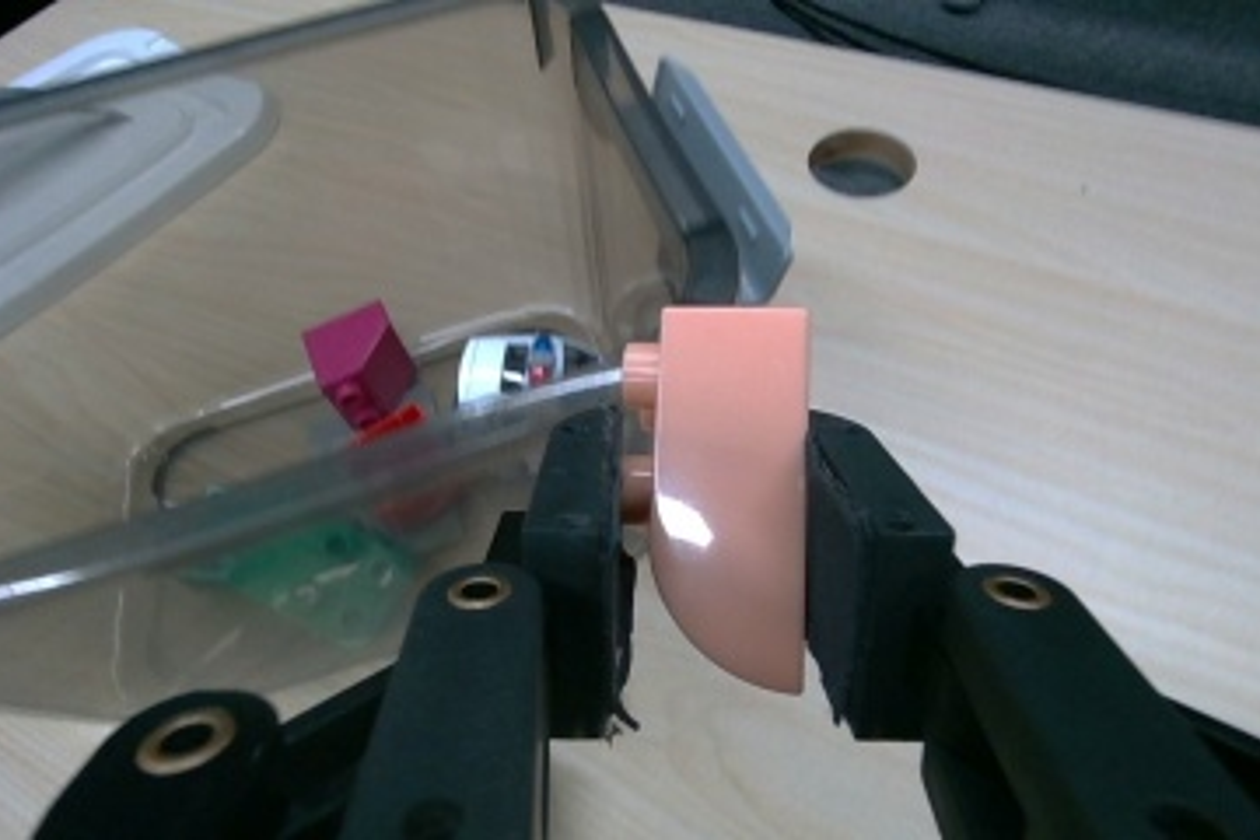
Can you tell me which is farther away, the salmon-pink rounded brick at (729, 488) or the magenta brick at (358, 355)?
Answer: The magenta brick
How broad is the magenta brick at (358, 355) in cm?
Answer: Approx. 3.6 cm
